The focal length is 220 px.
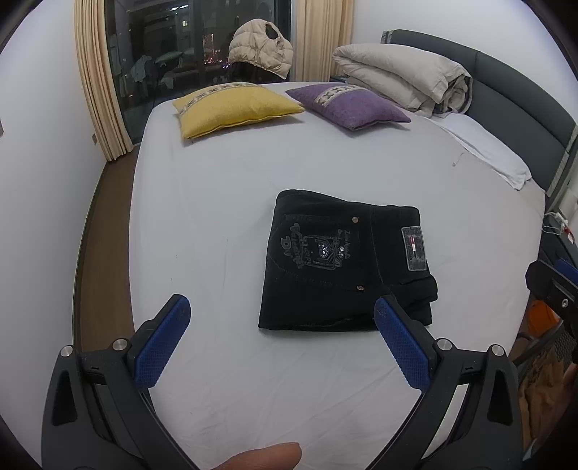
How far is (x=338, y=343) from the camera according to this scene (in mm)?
261

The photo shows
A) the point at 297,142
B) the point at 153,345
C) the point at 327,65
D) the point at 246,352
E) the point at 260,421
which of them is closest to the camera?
the point at 153,345

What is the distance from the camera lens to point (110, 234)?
1115mm

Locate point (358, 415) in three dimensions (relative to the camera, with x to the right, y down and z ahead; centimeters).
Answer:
(9.2, 21.9, 19.4)

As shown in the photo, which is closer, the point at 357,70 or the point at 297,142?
the point at 297,142

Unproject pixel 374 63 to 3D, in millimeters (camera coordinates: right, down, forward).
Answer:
(631, -1176, 1114)

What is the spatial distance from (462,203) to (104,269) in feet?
5.307

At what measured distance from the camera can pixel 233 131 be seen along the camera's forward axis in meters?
0.672

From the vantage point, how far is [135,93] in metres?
2.150

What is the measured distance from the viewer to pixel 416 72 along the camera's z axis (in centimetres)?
89.4

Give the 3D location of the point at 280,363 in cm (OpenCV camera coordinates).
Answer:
(-0.2, 15.9, 24.3)

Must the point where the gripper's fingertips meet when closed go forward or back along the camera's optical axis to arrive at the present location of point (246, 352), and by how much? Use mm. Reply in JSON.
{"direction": "forward", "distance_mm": 121}

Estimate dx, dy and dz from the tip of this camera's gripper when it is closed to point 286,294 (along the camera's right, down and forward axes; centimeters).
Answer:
(0.6, 4.2, 14.9)

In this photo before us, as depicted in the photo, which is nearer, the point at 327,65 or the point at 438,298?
the point at 438,298

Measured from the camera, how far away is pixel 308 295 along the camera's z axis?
0.901ft

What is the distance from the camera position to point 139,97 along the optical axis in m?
2.225

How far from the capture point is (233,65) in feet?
5.377

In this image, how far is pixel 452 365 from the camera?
5.1cm

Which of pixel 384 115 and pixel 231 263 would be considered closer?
pixel 231 263

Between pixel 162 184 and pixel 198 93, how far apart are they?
47.2cm

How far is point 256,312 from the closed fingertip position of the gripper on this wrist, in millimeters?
177

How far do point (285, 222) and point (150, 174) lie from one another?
41.2 cm

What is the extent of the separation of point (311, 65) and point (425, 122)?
1.601m

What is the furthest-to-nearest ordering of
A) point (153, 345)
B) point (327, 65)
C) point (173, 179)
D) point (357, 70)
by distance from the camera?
point (327, 65)
point (357, 70)
point (173, 179)
point (153, 345)

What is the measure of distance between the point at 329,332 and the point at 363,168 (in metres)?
0.444

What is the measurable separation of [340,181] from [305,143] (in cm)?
20.1

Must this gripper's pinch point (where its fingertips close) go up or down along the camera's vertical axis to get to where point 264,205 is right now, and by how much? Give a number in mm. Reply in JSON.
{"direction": "up", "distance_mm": 91}
